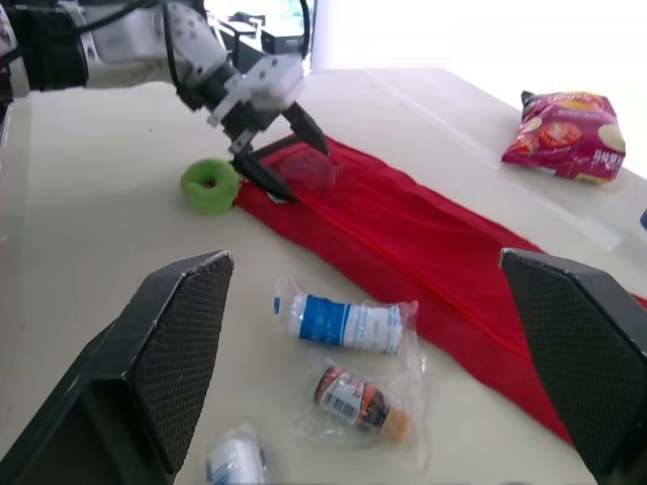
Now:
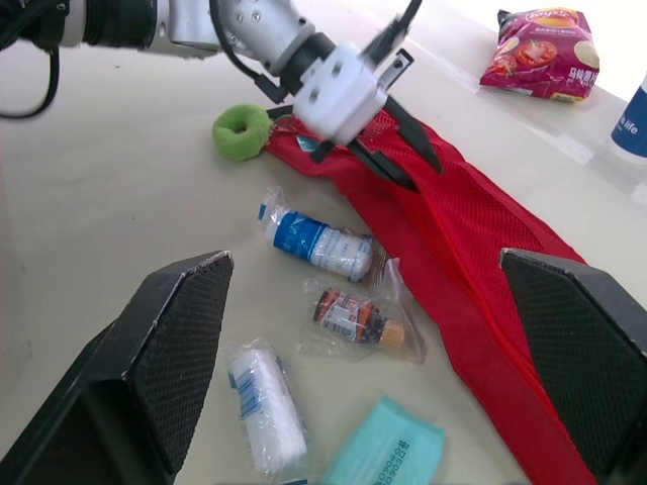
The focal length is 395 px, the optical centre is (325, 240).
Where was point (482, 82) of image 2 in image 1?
[504, 159]
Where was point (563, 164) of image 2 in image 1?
[588, 248]
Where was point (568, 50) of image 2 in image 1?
[592, 132]
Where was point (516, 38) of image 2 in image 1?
[538, 119]
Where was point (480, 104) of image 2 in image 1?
[501, 179]
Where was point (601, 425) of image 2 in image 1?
on the gripper
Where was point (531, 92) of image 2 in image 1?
[554, 172]
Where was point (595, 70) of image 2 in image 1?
[621, 153]
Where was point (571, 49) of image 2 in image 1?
[595, 131]
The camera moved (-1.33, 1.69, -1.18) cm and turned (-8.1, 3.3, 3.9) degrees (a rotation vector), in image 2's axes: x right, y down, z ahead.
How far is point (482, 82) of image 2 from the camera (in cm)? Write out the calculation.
Same point in image 1: (504, 159)
Lens distortion: small
With the camera's turn undone = (504, 159) rotated by (8.1, -3.3, -3.9) degrees = (476, 90)
Parallax in y = 90 − 82 = 8 px, too small to triangulate
Depth by eye ≈ 54.3 cm
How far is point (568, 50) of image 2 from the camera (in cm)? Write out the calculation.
Same point in image 1: (592, 132)
Lens distortion: small
With the camera's turn undone = (592, 132) rotated by (8.1, -3.3, -3.9) degrees = (563, 57)
Parallax in y = 57 − 50 = 7 px, too small to triangulate
Depth by eye ≈ 52.5 cm
